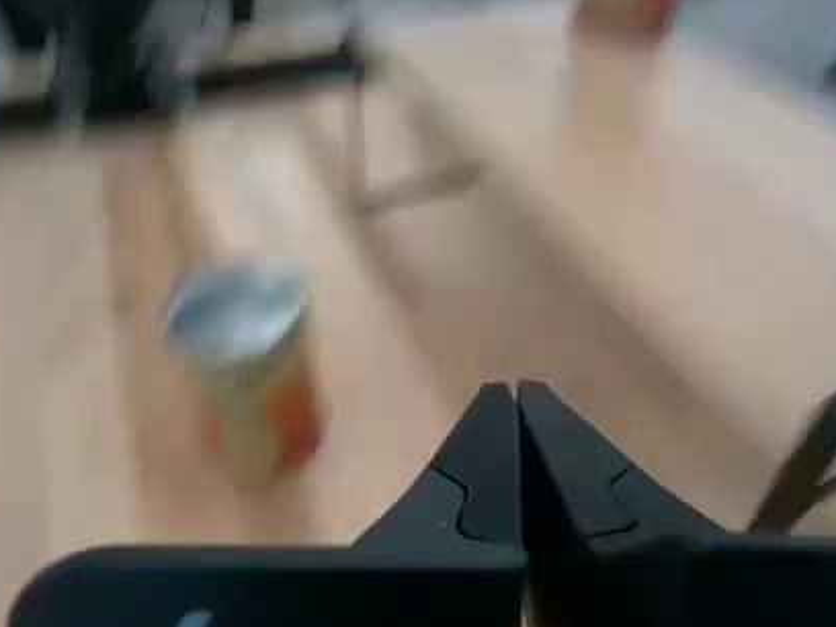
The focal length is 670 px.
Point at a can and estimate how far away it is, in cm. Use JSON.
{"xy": [236, 310], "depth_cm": 31.6}
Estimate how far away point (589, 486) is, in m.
0.070
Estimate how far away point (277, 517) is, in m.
0.341
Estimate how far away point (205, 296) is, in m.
0.321
